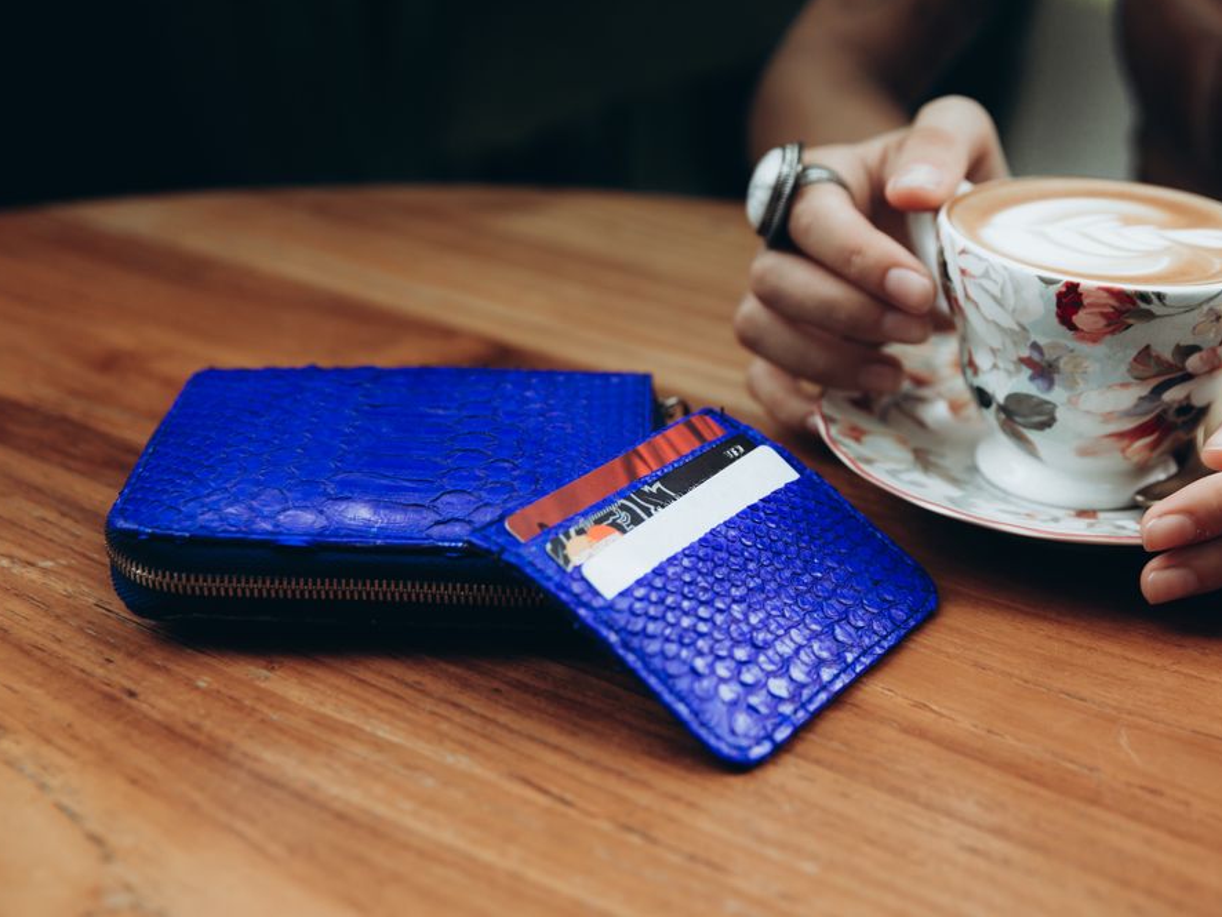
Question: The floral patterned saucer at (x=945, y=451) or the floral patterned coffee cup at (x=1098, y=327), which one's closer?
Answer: floral patterned coffee cup

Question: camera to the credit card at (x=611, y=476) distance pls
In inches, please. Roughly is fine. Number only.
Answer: 17

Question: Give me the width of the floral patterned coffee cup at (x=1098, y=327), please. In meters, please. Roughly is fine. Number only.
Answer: 0.10

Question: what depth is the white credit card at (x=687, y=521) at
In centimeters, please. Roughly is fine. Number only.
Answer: 42

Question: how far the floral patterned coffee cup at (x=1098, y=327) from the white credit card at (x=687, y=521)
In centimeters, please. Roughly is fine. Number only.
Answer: 14

